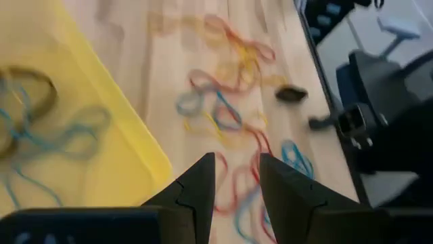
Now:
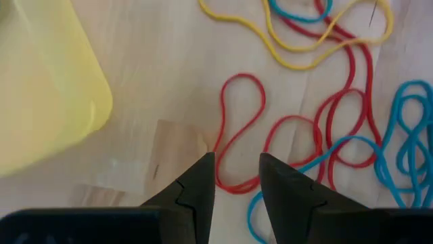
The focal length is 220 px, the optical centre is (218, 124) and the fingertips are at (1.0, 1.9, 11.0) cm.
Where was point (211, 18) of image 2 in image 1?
[191, 132]
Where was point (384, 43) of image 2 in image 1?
[267, 128]
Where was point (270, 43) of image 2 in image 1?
[220, 137]
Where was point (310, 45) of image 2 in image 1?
[237, 134]
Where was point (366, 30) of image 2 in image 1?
[258, 124]
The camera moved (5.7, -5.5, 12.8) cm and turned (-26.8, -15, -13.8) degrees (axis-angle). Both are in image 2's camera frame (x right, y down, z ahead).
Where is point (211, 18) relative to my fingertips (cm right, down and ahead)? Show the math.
Same point in image 1: (191, 132)
Lens distortion: small
With the camera's turn undone = (191, 132) rotated by (26.8, 15, 13.8) degrees = (262, 23)
Parallax in x = 262 - 211 = 51 px
Pixels from centre = 262 - 218 = 44 px
Depth = (focal length · move right - pixels from centre · move ahead) / parallax = (220 · 5.7 - 44 · 12.8) / 51 = (1254 - 563.2) / 51 = 690.8 / 51 = 13.5 cm
Right of the camera = (x - centre x) · depth / focal length = (211 - 218) · 13.5 / 220 = -0.4 cm
Down from the camera = (y - centre y) · depth / focal length = (18 - 124) · 13.5 / 220 = -6.5 cm
From the fingertips = (right, down, depth) - fingertips = (-0.4, -6.5, 13.5) - (1.0, 1.9, 11.0) = (-1.4, -8.4, 2.5) cm
Would the fingertips close on that exact spot? no
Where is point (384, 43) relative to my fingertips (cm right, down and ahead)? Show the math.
Same point in image 1: (267, 128)
Lens distortion: small
With the camera's turn undone = (267, 128) rotated by (26.8, 15, 13.8) degrees = (353, 36)
Parallax in x = 353 - 384 = -31 px
Pixels from centre = 353 - 218 = 135 px
Depth = (focal length · move right - pixels from centre · move ahead) / parallax = (220 · 5.7 - 135 · 12.8) / (-31) = (1254 - 1728) / (-31) = -474 / (-31) = 15.3 cm
Right of the camera ≈ 11.7 cm
Down from the camera ≈ -5.7 cm
From the fingertips = (right, down, depth) - fingertips = (11.7, -5.7, 15.3) - (1.0, 1.9, 11.0) = (10.7, -7.6, 4.3) cm
Would the fingertips close on that exact spot? no
